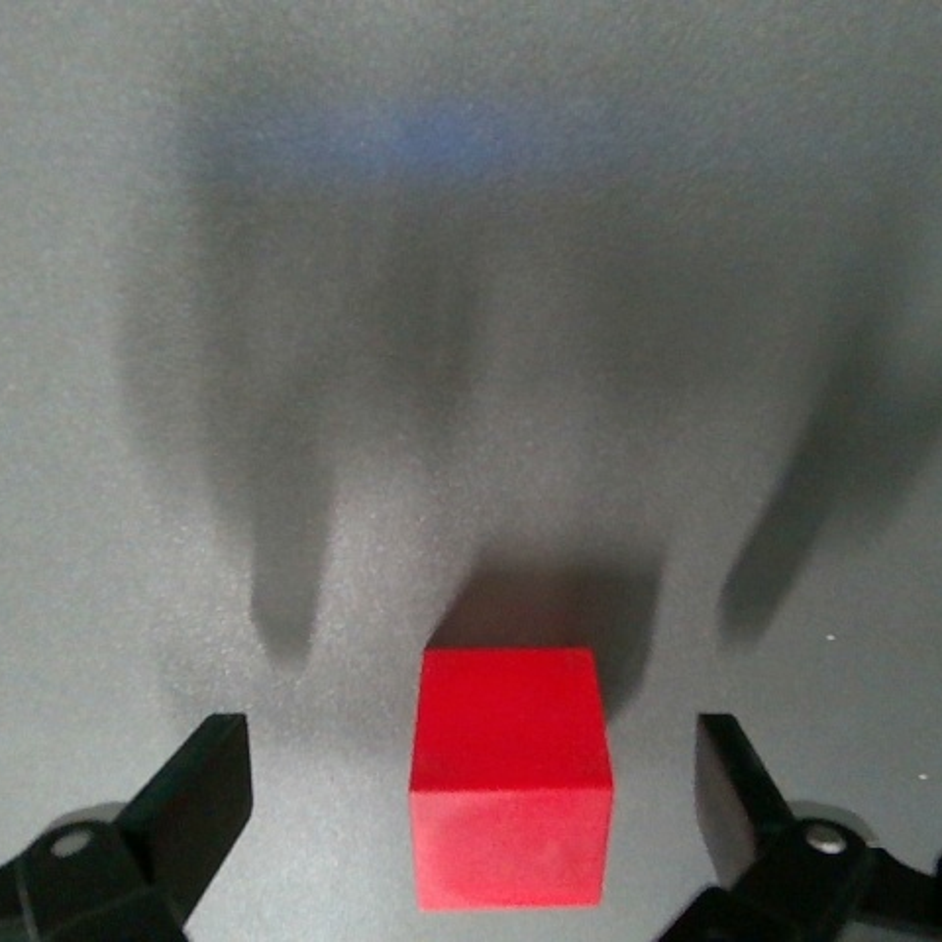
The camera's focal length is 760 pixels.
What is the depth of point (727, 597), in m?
0.150
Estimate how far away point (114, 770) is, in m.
0.173
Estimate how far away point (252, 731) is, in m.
0.167
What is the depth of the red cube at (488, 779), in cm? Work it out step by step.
Actual size ≈ 3.4 cm
Endpoints: (411, 779), (611, 779)
Apparent size = 611 - 411 = 200 px
Depth = focal length * actual size / apparent size = 760 * 3.4 / 200 = 12.9 cm
